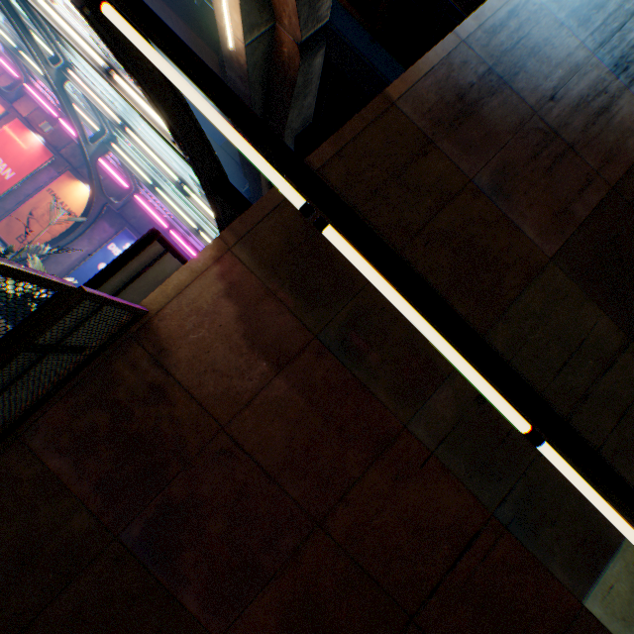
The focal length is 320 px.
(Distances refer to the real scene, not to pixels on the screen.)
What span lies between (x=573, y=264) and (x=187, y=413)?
534 centimetres

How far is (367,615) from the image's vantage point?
11.6ft

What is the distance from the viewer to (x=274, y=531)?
3.54m

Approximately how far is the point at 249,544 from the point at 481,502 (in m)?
2.77

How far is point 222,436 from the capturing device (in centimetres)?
359

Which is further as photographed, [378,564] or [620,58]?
[620,58]

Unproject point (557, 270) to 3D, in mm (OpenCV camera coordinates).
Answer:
(3259, -625, 4301)

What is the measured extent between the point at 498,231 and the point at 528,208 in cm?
58

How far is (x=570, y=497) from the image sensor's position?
13.0 ft

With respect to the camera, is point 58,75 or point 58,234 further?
point 58,234

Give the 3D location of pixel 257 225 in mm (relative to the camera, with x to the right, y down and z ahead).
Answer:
(-742, -1135, 3926)

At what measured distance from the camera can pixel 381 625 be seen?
11.6ft

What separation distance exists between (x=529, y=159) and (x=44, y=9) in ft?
27.5

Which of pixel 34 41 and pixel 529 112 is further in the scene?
pixel 34 41

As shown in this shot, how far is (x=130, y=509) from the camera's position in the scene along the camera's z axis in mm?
3404

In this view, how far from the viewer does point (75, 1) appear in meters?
2.37

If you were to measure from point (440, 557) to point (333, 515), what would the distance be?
1.36 meters

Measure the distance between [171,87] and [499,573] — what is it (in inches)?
263

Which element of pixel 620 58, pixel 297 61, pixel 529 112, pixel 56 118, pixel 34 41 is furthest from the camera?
pixel 56 118

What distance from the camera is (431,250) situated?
4.14 meters

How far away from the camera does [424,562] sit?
3670mm

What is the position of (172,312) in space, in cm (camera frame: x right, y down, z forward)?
(-168, -5, 369)

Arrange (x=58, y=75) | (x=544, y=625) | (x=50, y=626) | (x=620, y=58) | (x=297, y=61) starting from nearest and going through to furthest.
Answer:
(x=50, y=626) < (x=544, y=625) < (x=620, y=58) < (x=58, y=75) < (x=297, y=61)
